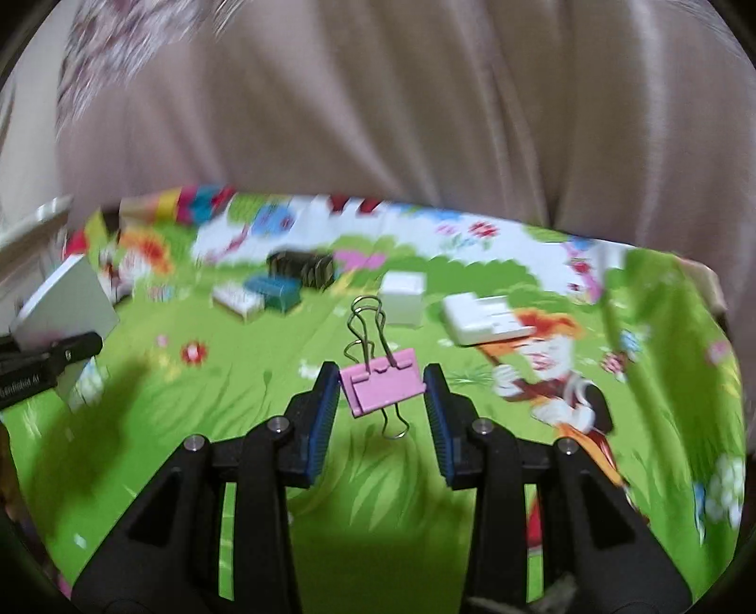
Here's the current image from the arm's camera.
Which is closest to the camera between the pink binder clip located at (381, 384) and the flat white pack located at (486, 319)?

The pink binder clip

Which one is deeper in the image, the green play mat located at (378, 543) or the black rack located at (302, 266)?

The black rack

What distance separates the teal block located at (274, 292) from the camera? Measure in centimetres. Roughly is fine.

30 cm

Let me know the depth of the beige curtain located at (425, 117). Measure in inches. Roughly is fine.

15 in

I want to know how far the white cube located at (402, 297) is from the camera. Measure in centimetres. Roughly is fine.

27 cm

